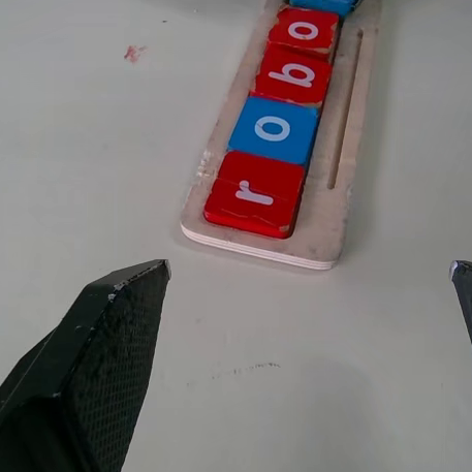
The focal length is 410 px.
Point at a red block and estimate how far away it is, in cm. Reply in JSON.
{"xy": [308, 31], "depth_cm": 18.9}
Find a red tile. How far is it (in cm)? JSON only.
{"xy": [294, 77], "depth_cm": 17.4}
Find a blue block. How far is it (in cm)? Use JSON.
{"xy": [274, 129], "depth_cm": 15.9}
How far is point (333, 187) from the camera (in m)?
0.15
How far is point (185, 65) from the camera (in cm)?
17.7
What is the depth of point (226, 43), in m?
0.18
